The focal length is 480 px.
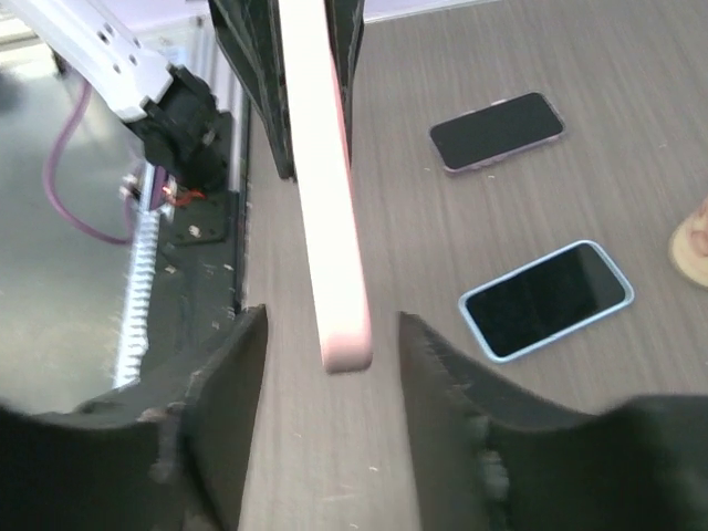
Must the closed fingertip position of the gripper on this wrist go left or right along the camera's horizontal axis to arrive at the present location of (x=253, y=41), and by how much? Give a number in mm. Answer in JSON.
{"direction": "left", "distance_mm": 32}

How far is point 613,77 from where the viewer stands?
1.919 feet

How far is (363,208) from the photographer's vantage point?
1.819 ft

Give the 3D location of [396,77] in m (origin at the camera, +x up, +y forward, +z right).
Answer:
(0.249, 0.635, 0.056)

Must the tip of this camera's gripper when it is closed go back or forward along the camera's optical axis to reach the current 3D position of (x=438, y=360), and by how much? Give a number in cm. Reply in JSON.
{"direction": "back", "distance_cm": 4.7}

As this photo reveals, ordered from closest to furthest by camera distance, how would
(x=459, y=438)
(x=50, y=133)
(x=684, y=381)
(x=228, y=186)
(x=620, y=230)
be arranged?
(x=459, y=438) < (x=684, y=381) < (x=620, y=230) < (x=228, y=186) < (x=50, y=133)

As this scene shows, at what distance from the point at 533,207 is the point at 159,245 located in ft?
1.417

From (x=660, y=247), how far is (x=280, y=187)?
0.418 meters

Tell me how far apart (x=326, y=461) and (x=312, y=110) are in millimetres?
384

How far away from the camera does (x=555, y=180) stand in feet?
1.751

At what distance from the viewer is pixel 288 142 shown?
191 mm

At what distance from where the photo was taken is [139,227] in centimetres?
58.6

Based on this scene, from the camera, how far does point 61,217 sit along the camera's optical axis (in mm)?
612

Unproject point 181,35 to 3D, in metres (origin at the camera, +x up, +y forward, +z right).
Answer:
(0.358, 0.734, -0.269)

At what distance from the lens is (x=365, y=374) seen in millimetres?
471

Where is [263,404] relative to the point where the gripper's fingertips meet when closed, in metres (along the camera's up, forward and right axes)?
(-0.121, 0.323, -0.083)

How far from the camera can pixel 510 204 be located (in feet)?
1.738

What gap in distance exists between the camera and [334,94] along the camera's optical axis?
129 millimetres

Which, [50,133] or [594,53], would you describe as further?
[50,133]

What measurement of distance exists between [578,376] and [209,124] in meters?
0.449

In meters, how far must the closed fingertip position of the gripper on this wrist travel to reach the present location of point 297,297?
0.373

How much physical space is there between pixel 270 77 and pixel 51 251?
53.5 centimetres

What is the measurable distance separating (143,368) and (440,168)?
15.74 inches

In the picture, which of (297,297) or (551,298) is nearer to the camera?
(551,298)

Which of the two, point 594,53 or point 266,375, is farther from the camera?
point 594,53

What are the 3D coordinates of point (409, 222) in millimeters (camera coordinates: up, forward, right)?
(48, 537, 62)

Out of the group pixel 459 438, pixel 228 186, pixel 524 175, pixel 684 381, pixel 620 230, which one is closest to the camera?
pixel 459 438
